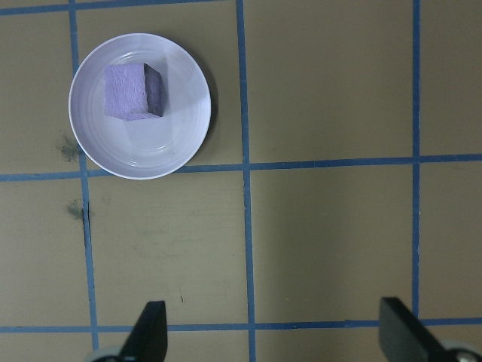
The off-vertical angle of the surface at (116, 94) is 85 degrees.
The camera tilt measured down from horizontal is 84 degrees.
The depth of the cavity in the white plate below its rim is 2 centimeters.
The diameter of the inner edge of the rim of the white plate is 19 centimeters.
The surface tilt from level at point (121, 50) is 40 degrees.
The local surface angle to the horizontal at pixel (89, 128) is 32 degrees.
